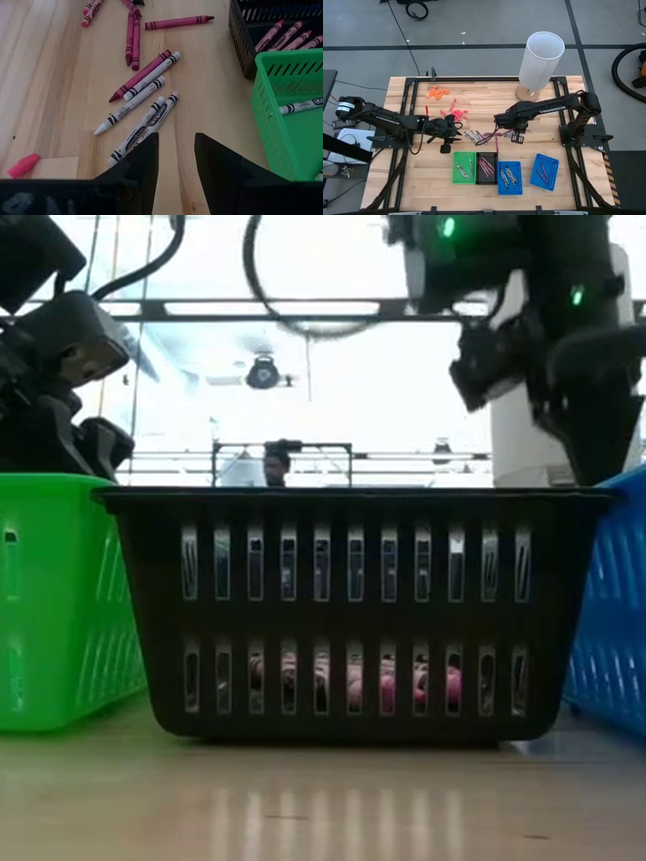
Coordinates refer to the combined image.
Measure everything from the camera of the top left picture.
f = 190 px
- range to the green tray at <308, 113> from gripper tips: 158 mm
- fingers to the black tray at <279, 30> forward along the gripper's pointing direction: 161 mm
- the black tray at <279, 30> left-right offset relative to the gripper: right 137 mm
